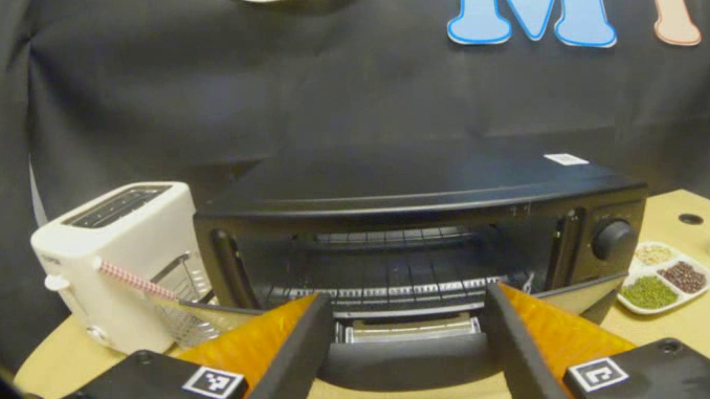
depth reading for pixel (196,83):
49.0 cm.
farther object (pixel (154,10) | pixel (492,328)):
Pixel (154,10).
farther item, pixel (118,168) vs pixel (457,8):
Pixel (118,168).
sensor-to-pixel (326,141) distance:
52.5 cm.
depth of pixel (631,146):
49.7 cm.
